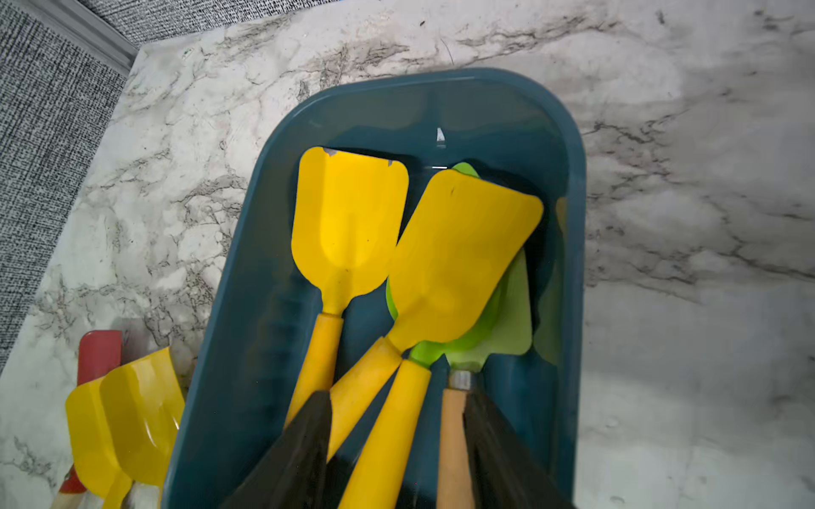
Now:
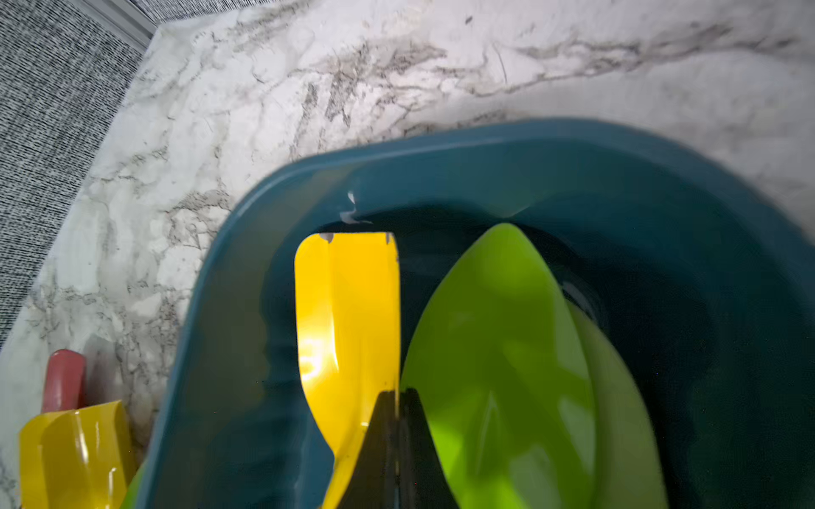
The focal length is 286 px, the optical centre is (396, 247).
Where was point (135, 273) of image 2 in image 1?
[154, 257]
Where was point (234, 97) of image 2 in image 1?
[231, 99]
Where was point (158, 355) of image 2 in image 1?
[191, 315]
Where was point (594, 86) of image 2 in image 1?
[509, 59]
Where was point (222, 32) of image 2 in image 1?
[211, 47]
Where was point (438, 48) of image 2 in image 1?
[402, 45]
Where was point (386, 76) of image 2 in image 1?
[364, 69]
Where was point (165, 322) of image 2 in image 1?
[193, 288]
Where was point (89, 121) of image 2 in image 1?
[74, 139]
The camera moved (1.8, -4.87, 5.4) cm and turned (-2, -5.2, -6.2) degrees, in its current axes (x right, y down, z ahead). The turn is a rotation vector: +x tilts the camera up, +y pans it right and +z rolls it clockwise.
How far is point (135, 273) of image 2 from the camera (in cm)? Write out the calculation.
Match in image 1: (154, 257)
Lens distortion: small
Without the rotation = (154, 257) rotated by (2, 5.2, 6.2) degrees = (196, 224)
Shift in x = 196 - 135 = 61 px
Pixels from centre = 196 - 396 = -200 px
Depth = (focal length * move right - pixels from centre * move ahead) / shift = (286 * 1.8 - (-200) * 5.4) / 61 = (514.8 - (-1080)) / 61 = 1594.8 / 61 = 26.1 cm
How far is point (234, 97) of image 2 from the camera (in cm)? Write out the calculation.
Match in image 1: (231, 99)
Lens distortion: small, but non-square pixels can throw off triangulation
Depth ~ 26.5 cm
